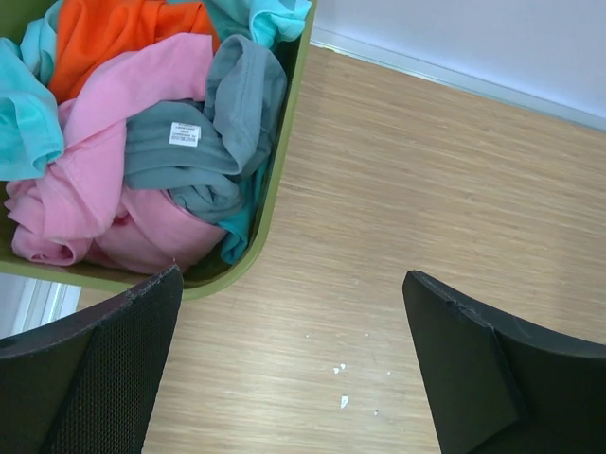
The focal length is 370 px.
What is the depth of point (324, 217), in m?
0.503
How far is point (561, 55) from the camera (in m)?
0.508
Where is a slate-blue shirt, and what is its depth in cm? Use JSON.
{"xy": [222, 113], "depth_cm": 31.7}
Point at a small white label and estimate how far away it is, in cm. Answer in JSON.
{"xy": [185, 134], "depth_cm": 32.3}
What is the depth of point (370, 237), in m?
0.513
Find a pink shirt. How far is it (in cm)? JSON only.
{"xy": [104, 161], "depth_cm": 30.5}
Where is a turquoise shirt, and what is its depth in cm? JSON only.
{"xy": [28, 113], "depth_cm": 27.9}
